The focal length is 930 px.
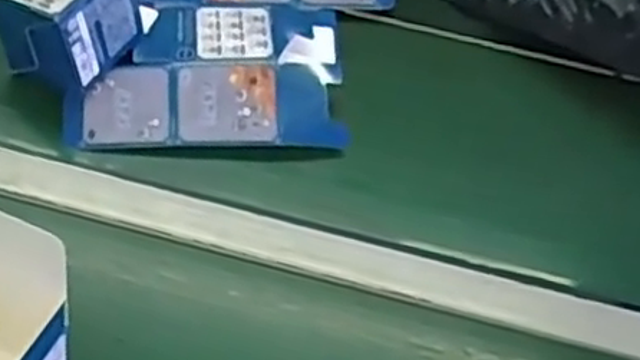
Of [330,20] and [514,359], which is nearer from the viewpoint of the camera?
[514,359]

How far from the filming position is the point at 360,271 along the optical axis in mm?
723

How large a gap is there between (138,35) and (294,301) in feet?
0.865

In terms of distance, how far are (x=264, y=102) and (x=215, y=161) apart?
2.51 inches

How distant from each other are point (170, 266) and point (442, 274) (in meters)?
0.208

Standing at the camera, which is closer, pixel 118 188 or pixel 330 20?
pixel 118 188

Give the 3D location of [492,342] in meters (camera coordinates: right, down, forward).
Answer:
(0.127, 0.122, 0.718)

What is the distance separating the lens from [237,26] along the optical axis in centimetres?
81.7

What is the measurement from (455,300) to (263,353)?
0.152 meters

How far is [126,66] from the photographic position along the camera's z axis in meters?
0.782

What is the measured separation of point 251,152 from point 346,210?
91 mm

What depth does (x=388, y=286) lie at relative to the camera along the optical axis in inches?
28.49

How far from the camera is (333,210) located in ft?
2.532

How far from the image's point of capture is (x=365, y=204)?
784 millimetres

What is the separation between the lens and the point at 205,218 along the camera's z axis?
72.5 cm

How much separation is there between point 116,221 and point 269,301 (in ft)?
0.432

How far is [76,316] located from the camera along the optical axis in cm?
66.7

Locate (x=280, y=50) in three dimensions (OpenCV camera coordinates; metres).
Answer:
(-0.035, -0.109, 0.800)

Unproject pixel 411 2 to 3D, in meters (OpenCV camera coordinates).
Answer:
(0.098, -0.198, 1.085)

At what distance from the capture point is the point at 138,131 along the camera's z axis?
75.6cm

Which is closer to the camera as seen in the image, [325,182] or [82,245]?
[82,245]
